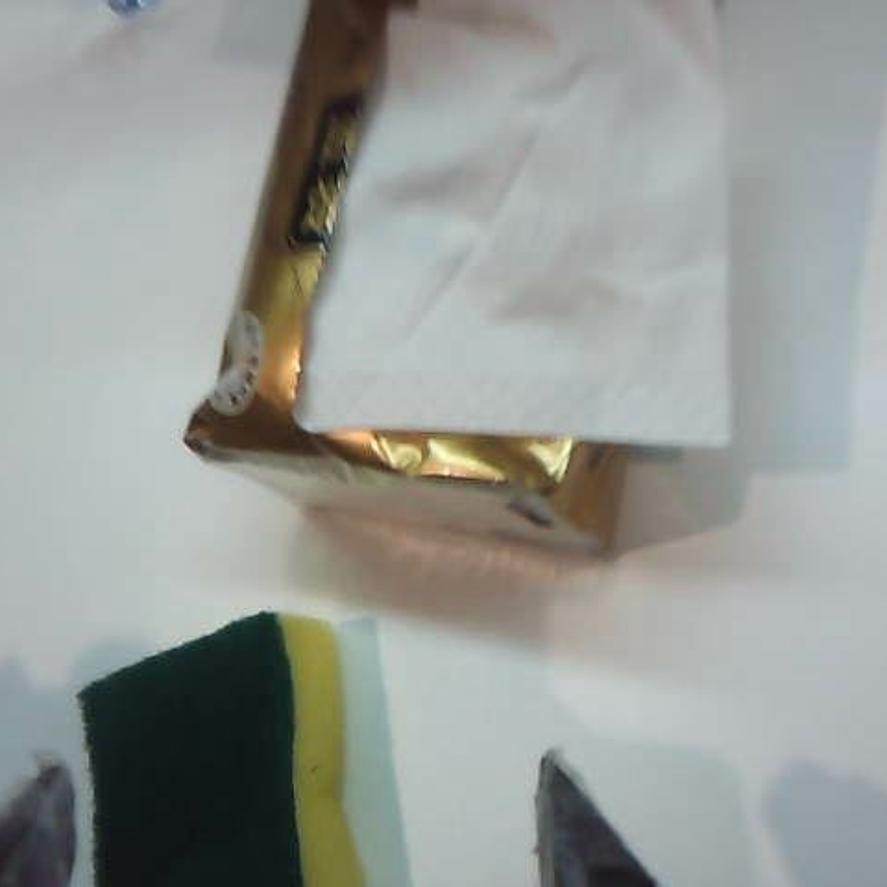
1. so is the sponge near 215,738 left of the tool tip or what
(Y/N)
Y
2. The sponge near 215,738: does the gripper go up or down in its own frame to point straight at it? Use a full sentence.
To aim directly at the sponge near 215,738, the end effector must shift, in its own frame, down.
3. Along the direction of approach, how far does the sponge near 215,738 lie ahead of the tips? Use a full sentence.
Only counting the approach direction, the sponge near 215,738 is forward of the fingertip plane by 0.078 m.
